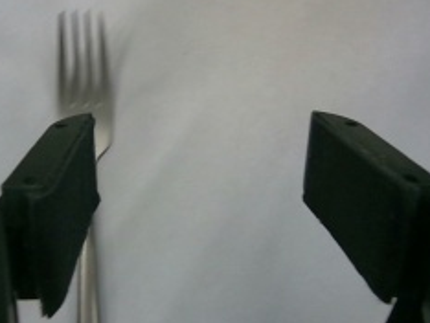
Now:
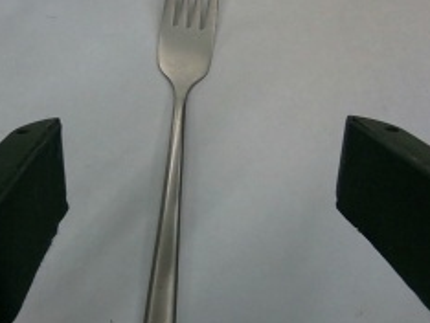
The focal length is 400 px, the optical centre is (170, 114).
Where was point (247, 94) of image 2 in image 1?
[151, 159]
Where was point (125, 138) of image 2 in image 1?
hidden
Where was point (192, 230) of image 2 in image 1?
[113, 302]
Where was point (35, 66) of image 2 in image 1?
out of view
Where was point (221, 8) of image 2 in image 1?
[117, 76]
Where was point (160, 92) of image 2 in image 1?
hidden
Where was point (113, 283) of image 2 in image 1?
out of view
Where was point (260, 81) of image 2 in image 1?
[162, 144]
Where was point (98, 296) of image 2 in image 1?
out of view
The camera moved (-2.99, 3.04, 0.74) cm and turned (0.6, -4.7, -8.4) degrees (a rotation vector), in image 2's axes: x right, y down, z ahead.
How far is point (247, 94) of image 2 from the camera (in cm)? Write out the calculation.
Same point in image 1: (151, 159)
Lens distortion: small
With the camera's turn undone = (151, 159) rotated by (-0.6, 4.7, 8.4) degrees = (177, 162)
Shift in x = 177 - 247 = -70 px
Pixels from centre = 177 - 170 = 7 px
Depth = (focal length * move right - pixels from centre * move ahead) / shift = (400 * (-2.99) - 7 * 0.74) / (-70) = (-1196 - 5.18) / (-70) = -1201.18 / (-70) = 17.2 cm
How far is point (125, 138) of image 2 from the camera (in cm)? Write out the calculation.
Same point in image 1: hidden, so can't triangulate
Estimated depth ≈ 16.4 cm
